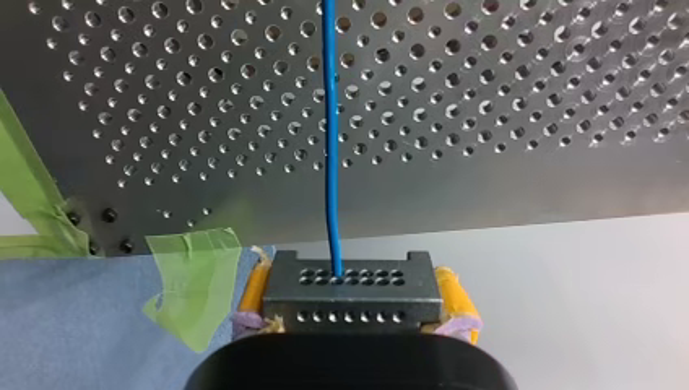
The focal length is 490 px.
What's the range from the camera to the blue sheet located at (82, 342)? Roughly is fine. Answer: 49 centimetres
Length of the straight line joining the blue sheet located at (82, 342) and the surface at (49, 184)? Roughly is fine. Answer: 21 centimetres
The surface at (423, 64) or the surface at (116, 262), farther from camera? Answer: the surface at (116, 262)
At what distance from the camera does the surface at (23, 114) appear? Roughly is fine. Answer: 32 centimetres
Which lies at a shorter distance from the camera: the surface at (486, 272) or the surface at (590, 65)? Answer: the surface at (590, 65)
